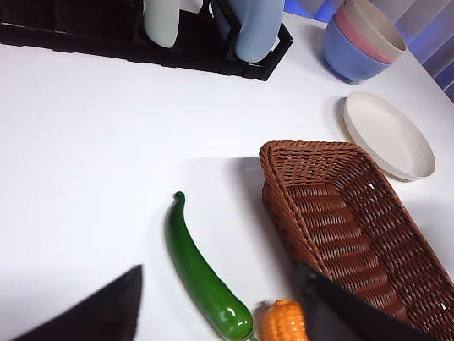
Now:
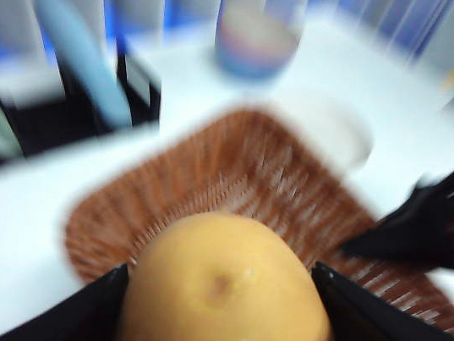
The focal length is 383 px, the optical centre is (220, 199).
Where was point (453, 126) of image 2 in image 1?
out of view
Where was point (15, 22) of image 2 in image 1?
out of view
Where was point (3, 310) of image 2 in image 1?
[133, 167]
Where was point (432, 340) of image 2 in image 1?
on the gripper
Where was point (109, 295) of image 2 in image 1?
on the gripper
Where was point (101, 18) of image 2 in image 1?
out of view
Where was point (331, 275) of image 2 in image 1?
on the gripper
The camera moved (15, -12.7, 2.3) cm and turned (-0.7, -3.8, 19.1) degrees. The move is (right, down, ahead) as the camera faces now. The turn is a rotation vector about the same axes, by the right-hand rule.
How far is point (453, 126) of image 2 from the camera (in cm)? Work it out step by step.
In image 1: out of view, so can't triangulate
Estimated depth ≈ 83.7 cm
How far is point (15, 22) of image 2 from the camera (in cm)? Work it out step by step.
In image 1: out of view, so can't triangulate
Estimated depth ≈ 59.9 cm
